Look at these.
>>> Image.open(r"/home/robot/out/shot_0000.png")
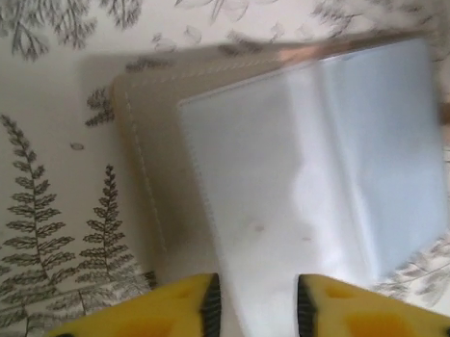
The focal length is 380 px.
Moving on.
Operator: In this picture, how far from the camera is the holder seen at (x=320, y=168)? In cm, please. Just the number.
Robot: 13.6
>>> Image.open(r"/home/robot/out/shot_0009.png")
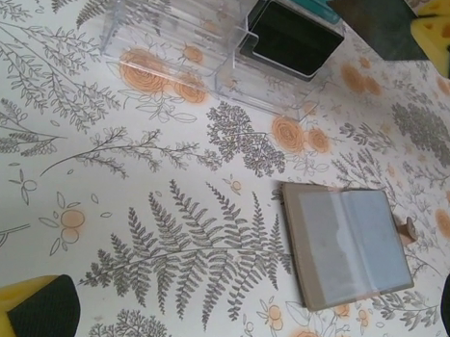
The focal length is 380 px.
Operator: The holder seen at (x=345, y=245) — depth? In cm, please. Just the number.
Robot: 32.0
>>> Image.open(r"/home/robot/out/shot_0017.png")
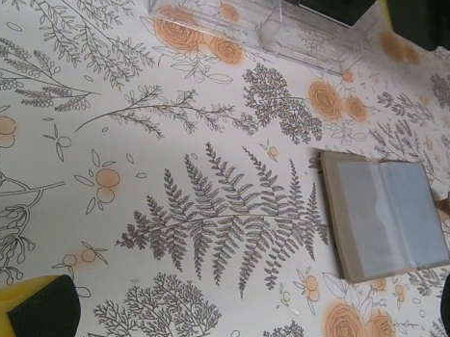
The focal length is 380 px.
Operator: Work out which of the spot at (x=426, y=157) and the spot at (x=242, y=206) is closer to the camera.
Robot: spot at (x=242, y=206)
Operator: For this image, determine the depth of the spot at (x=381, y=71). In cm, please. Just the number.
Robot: 40.7
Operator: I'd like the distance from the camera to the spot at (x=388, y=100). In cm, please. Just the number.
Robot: 39.6
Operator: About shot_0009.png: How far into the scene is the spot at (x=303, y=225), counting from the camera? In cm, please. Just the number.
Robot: 30.3
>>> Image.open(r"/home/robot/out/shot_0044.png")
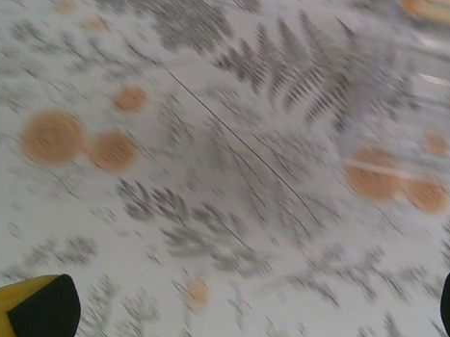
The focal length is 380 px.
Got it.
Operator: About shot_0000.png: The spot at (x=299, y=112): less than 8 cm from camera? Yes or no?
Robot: No.
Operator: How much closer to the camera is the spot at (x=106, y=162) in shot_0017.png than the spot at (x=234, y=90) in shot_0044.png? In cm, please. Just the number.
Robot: 4.9
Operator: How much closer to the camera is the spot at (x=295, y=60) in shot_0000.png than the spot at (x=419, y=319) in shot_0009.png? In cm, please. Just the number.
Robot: 22.5
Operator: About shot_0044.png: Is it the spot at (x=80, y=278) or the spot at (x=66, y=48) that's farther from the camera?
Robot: spot at (x=66, y=48)
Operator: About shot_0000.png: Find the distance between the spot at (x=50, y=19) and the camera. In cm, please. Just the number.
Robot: 10.0
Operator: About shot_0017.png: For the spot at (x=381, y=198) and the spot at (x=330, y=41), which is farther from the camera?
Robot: spot at (x=330, y=41)
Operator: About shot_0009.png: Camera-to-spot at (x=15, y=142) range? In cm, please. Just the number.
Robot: 22.8
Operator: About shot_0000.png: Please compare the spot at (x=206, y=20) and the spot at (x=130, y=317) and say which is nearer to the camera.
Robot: spot at (x=130, y=317)
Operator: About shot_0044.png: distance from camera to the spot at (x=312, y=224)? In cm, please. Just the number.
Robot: 24.2
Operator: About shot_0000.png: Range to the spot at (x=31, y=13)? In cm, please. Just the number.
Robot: 9.8
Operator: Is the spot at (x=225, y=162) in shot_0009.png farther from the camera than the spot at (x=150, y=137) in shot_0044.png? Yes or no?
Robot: Yes.
